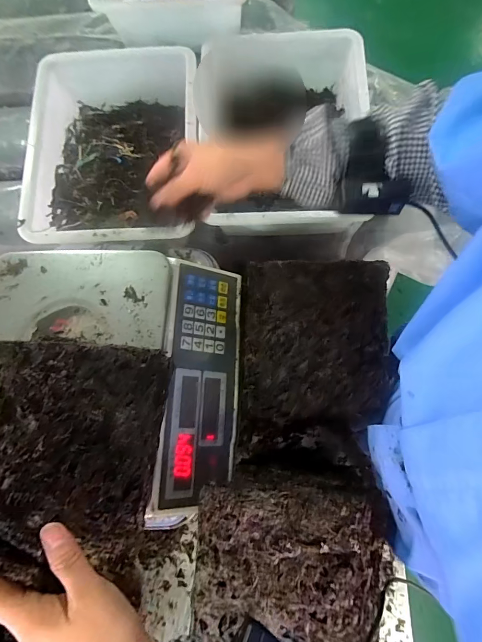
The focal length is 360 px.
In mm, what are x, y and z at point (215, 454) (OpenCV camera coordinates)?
(-33, 174, 471)

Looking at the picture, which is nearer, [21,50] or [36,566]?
[36,566]

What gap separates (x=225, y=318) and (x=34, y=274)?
0.842 feet

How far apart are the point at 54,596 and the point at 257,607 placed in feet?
0.655

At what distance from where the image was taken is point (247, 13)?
2.354 ft

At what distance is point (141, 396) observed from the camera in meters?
0.382

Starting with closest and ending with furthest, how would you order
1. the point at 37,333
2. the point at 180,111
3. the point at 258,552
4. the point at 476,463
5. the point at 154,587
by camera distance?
1. the point at 476,463
2. the point at 258,552
3. the point at 37,333
4. the point at 154,587
5. the point at 180,111

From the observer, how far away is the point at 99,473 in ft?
1.194

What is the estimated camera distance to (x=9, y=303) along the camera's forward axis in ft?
1.515

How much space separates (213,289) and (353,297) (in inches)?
7.67

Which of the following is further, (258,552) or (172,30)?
(172,30)

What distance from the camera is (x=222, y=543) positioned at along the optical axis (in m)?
0.369

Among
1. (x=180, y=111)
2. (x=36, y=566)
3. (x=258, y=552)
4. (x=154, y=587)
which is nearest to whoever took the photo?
(x=36, y=566)

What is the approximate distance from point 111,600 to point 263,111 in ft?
2.482

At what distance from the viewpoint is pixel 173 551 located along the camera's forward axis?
62.3cm

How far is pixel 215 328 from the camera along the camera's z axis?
0.508m

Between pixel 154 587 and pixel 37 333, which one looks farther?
pixel 154 587

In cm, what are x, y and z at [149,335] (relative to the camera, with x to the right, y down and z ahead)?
(-11.3, 1.8, 45.0)

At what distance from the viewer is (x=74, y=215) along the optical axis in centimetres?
61.6

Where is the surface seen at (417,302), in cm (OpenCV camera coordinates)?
(60.9, -6.4, 123.0)

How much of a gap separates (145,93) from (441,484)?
788mm

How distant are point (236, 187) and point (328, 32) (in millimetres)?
446

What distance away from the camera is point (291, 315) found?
46.3cm
